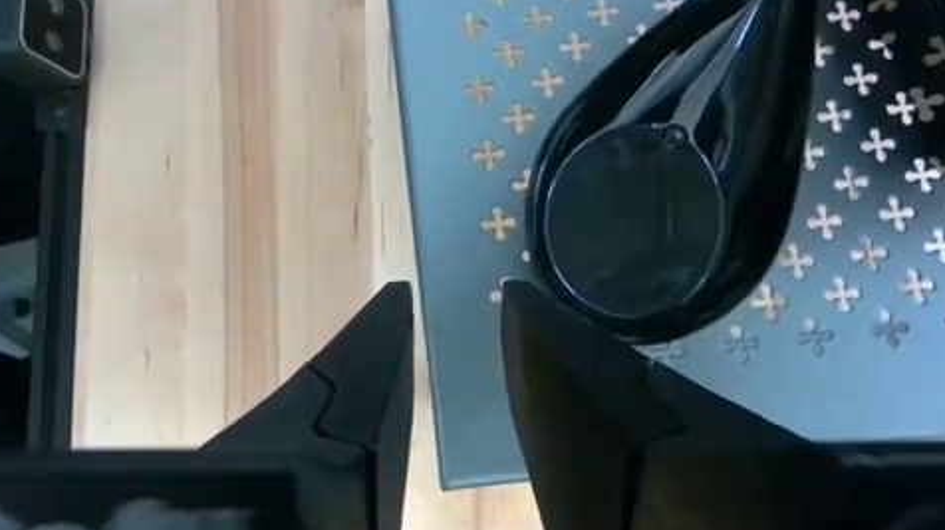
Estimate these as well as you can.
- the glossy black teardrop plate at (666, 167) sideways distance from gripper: 4.4cm to the right.
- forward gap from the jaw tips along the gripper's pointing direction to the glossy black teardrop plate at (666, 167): 3.7cm.
